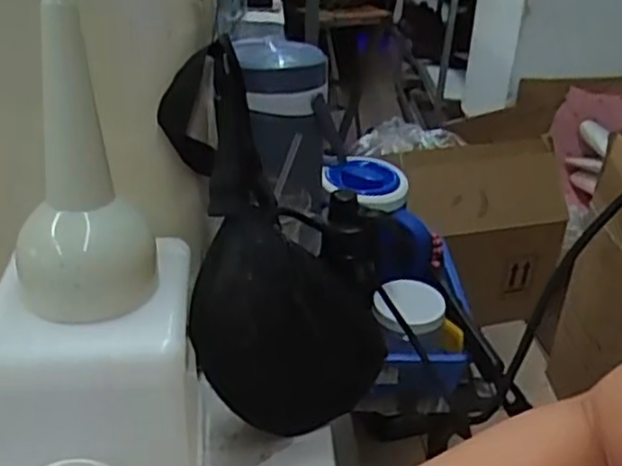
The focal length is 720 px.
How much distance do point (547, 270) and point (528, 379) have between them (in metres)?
0.531

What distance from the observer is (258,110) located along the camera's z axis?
739mm

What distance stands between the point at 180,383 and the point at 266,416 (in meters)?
0.122

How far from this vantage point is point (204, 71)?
0.525m

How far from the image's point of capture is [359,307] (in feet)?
1.820

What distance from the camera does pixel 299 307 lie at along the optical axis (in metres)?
0.509

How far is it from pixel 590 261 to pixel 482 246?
318 millimetres

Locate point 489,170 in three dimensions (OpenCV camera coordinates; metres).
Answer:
(0.359, -0.126, 1.448)

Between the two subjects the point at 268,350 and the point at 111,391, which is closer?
the point at 111,391

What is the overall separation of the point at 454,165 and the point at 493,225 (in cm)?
14.5

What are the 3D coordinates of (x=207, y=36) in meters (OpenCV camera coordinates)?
(-0.084, -0.160, 0.583)

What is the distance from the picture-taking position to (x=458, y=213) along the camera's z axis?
4.588ft

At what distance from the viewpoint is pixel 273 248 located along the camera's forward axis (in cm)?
51.2

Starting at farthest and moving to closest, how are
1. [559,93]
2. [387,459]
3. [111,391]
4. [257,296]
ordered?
[559,93], [387,459], [257,296], [111,391]

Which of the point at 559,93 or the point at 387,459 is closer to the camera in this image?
the point at 387,459

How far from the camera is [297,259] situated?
513 mm

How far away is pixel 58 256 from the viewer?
0.461 meters

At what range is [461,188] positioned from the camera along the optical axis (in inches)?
55.18

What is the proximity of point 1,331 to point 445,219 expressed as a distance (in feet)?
3.421

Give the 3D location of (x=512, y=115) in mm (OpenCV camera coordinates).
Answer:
(603, -351, 2147)

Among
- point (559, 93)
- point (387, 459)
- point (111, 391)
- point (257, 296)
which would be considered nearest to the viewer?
point (111, 391)

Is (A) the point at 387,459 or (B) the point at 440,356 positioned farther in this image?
(A) the point at 387,459

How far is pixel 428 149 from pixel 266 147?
69.2 centimetres
